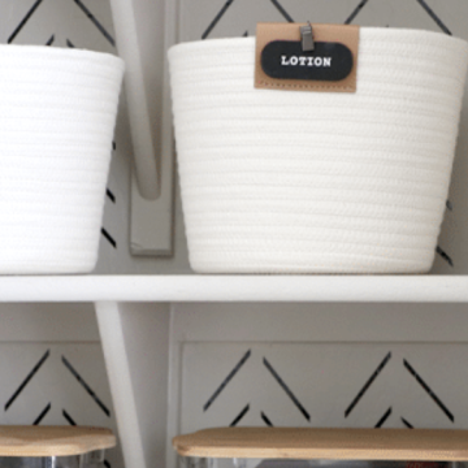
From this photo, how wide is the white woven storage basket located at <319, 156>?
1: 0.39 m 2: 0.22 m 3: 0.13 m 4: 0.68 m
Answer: 2
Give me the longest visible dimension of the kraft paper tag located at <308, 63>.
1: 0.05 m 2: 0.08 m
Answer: 2
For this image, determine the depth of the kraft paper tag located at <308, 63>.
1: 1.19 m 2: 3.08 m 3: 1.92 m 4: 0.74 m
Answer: 1
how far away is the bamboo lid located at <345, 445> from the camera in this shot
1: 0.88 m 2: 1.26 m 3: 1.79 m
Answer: 2
